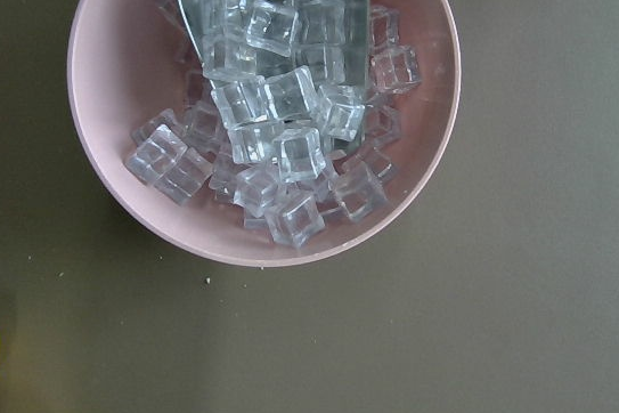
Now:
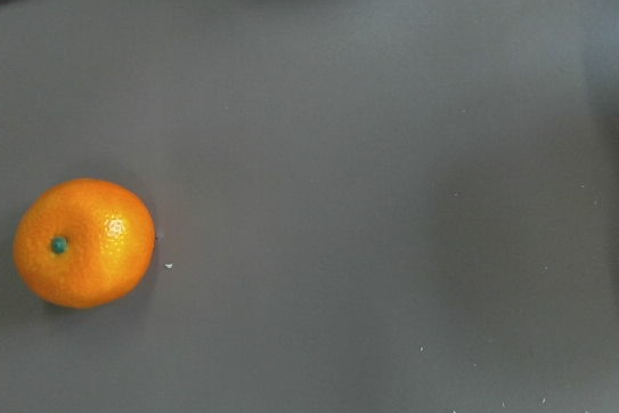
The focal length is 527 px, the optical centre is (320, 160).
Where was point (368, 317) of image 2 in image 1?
out of view
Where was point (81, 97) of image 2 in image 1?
out of view
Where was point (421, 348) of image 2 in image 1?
out of view
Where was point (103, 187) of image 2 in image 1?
out of view
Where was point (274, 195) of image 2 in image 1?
out of view
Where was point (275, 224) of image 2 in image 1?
out of view
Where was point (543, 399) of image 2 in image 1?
[31, 257]
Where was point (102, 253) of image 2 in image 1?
out of view
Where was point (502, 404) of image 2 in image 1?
out of view
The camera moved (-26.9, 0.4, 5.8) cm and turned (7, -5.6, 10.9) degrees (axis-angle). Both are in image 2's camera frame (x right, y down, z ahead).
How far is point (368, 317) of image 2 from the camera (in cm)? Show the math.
Match in image 1: out of view, so can't triangulate
Estimated depth ≈ 31.5 cm
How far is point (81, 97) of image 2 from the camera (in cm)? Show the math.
Match in image 1: out of view, so can't triangulate
Estimated depth ≈ 34.6 cm
